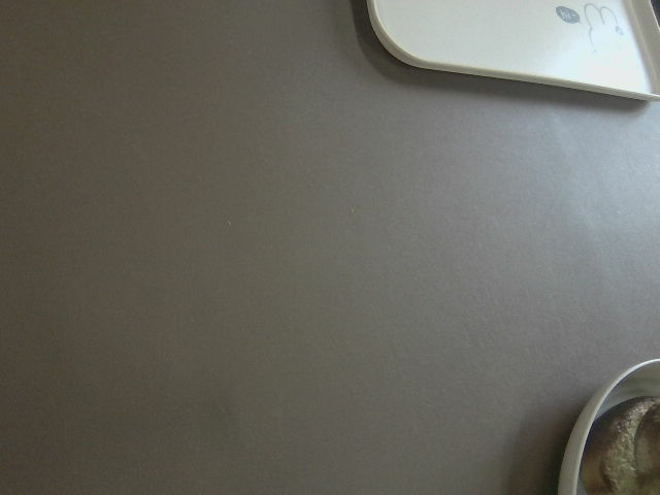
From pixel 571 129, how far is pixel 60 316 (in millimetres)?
363

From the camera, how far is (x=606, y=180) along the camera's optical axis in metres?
0.368

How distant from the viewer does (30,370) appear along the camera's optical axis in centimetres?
19.3

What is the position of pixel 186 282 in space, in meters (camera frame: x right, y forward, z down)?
(-0.068, 0.227, 0.015)

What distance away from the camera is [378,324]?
26.0 centimetres

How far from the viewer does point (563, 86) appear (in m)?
0.370

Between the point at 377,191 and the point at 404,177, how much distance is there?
22 mm

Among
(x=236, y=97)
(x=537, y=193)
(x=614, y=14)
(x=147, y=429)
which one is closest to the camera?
(x=147, y=429)

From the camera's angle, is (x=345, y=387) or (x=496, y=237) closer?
(x=345, y=387)

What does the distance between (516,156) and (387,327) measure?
16.5 centimetres

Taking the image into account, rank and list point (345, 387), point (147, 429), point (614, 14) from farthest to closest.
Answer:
point (614, 14), point (345, 387), point (147, 429)

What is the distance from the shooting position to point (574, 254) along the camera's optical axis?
0.332m

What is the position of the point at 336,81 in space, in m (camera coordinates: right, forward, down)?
(0.004, 0.294, -0.103)

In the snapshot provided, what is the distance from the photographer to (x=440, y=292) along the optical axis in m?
0.281

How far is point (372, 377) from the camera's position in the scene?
250 mm

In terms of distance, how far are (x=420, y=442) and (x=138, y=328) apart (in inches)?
5.98

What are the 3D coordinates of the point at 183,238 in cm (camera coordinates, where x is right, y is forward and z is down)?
(-7.1, 23.2, -0.6)

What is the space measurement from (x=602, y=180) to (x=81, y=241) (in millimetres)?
356

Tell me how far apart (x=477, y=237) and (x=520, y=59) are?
0.160 m

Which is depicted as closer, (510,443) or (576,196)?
(510,443)

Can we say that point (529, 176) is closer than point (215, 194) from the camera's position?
No

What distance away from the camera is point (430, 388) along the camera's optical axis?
0.261m

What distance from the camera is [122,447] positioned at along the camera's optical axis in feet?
0.651
